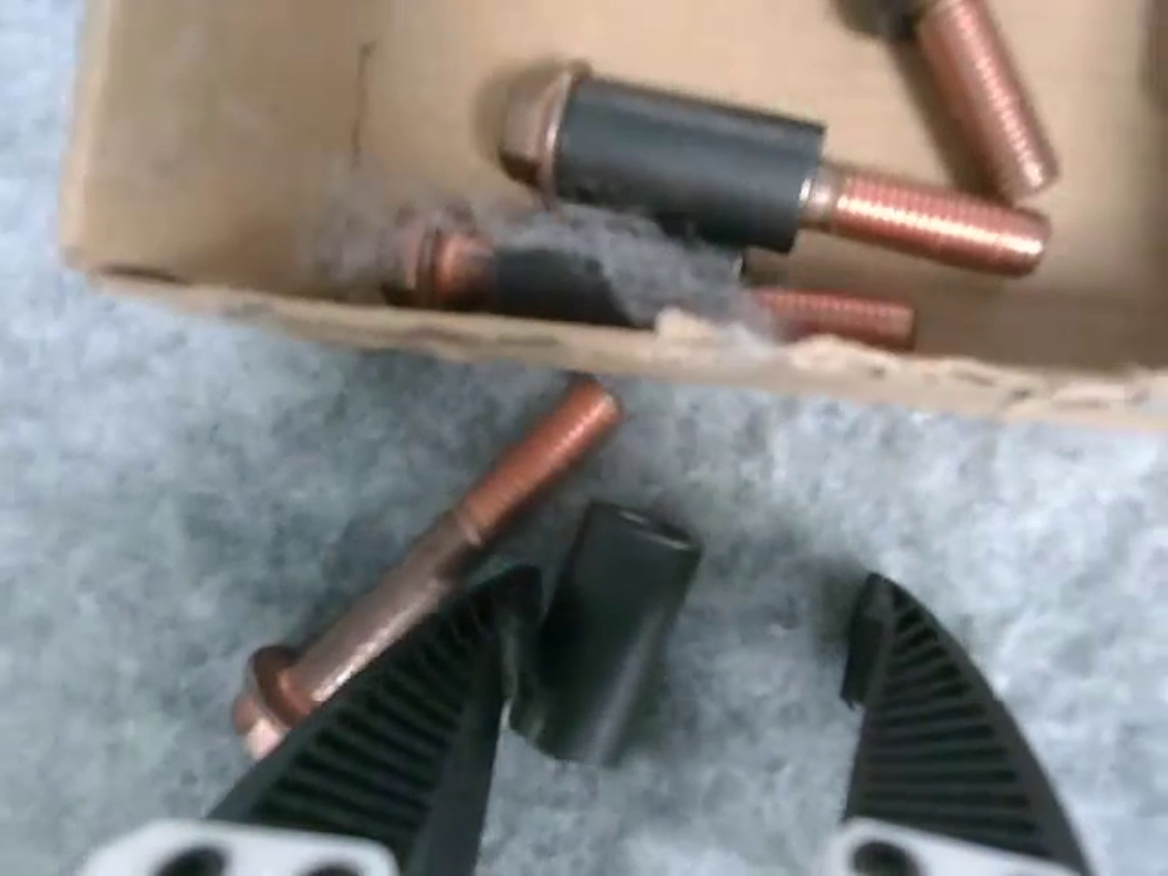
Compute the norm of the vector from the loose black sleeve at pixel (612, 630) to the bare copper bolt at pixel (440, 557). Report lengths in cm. approx. 2.8 cm
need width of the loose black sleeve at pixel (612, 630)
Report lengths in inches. approx. 0.7 in
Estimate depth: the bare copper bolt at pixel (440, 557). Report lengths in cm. approx. 12.4 cm
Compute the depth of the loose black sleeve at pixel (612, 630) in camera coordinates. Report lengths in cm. approx. 11.8 cm
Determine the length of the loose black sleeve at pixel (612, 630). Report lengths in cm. approx. 3.7 cm
